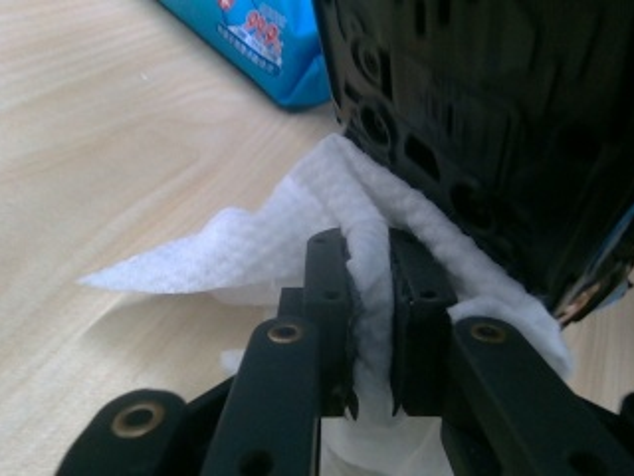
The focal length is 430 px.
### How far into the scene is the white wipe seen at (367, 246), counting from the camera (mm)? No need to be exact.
93 mm

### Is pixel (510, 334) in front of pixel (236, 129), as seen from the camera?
yes

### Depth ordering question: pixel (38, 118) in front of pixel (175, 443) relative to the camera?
no

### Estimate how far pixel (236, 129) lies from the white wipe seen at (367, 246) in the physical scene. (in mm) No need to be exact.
116 mm

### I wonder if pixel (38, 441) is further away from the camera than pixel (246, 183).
no

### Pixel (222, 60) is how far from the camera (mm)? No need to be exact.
216 mm

